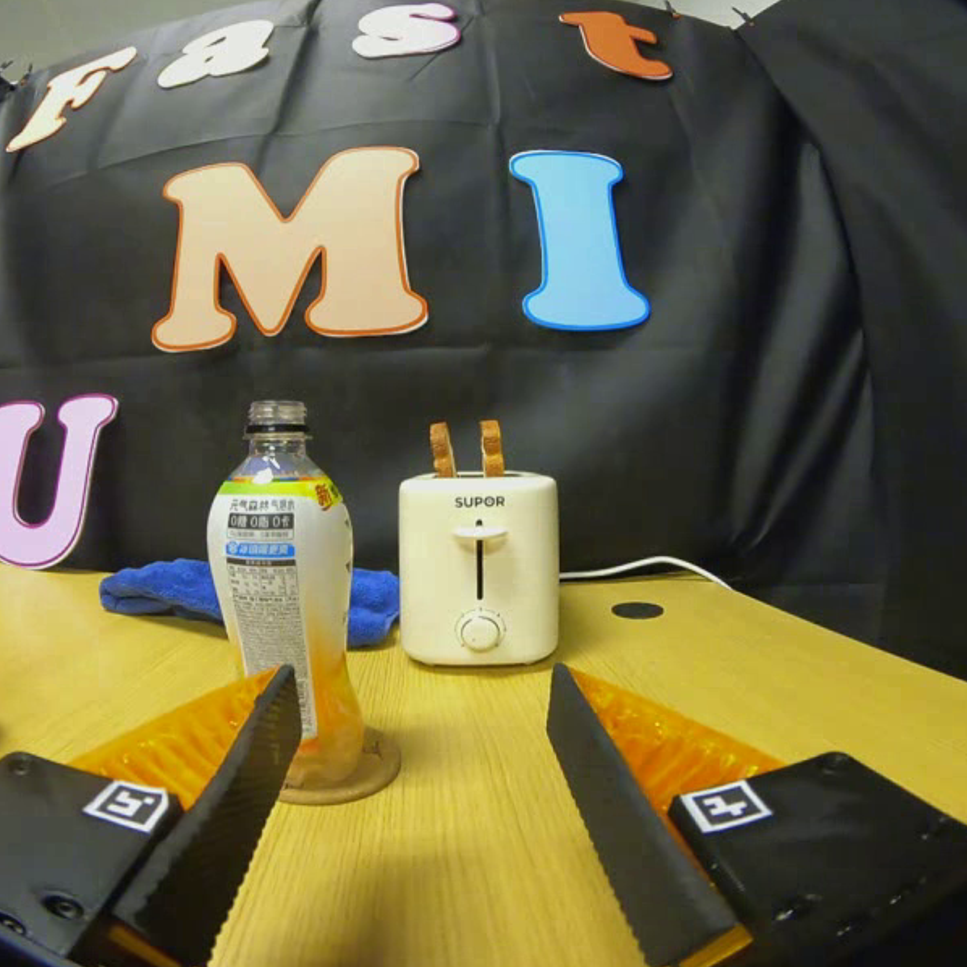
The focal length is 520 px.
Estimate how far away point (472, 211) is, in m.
0.662
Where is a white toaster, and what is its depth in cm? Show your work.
Pixel: (474, 519)
Edges: (400, 569), (558, 569)
Span in pixels = 558 - 400 = 158 px
Physical span ≈ 12.6 cm
Distance = focal length × physical span / span in pixels = 520 × 12.6 / 158 = 41.5 cm
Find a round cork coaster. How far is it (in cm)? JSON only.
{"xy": [374, 775], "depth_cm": 23.8}
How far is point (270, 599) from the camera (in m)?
0.199
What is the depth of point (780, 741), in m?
0.225
